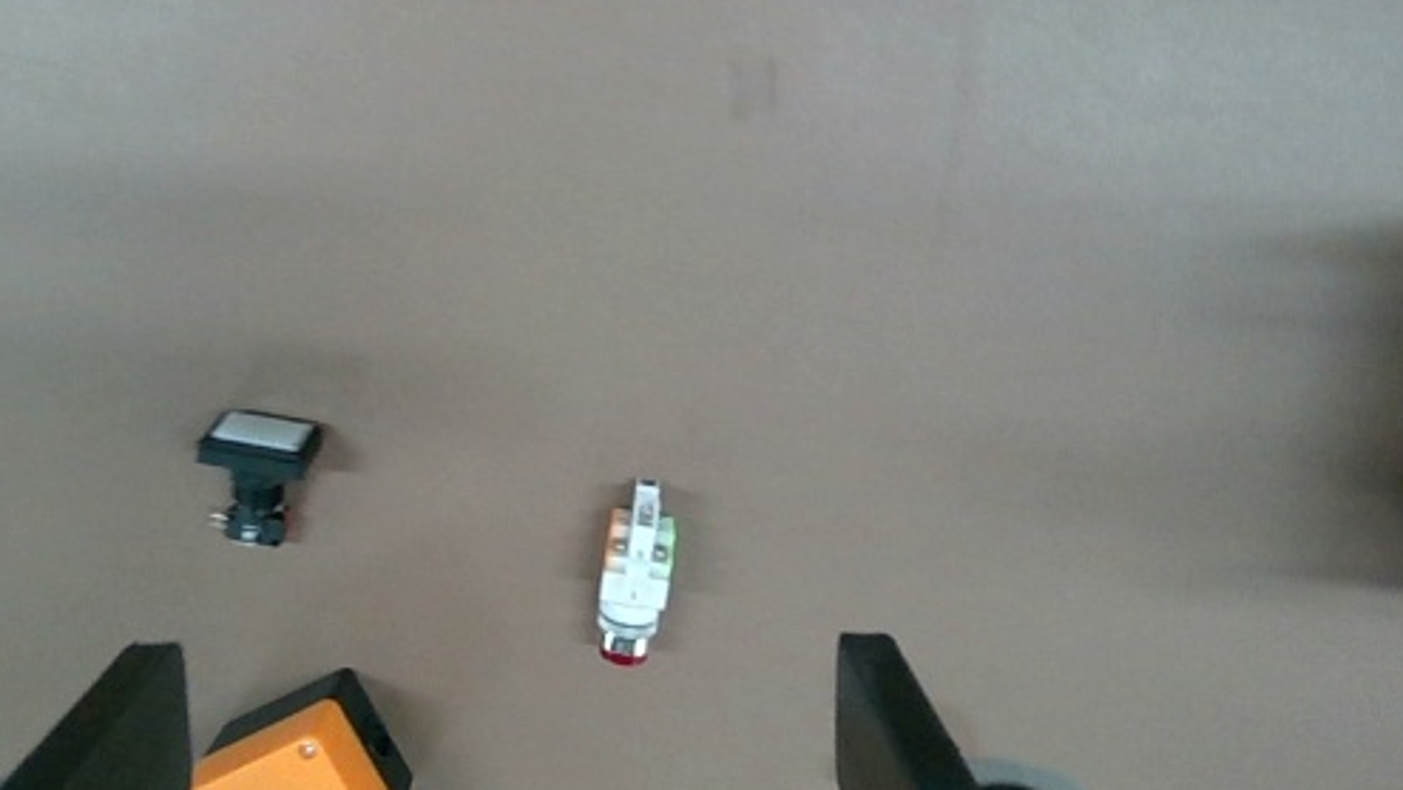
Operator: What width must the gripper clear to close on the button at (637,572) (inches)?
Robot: 1.2 inches
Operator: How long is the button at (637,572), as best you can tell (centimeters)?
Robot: 8.5 centimeters
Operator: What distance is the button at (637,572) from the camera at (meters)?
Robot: 0.503 meters
